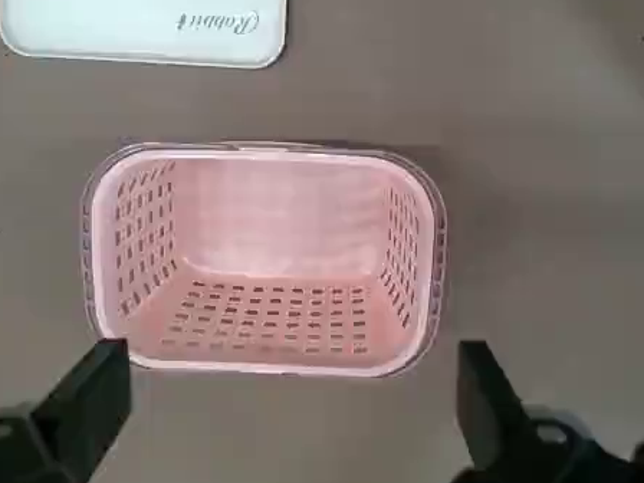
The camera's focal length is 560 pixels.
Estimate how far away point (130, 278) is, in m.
0.519
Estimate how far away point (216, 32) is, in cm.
59.7
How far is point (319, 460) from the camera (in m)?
0.684
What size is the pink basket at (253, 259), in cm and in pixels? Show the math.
Actual size: about 30.1 cm
Opposite edges: (83, 251), (443, 265)
Size in the image = sqrt((443 - 83)^2 + (265 - 251)^2) = 360 px
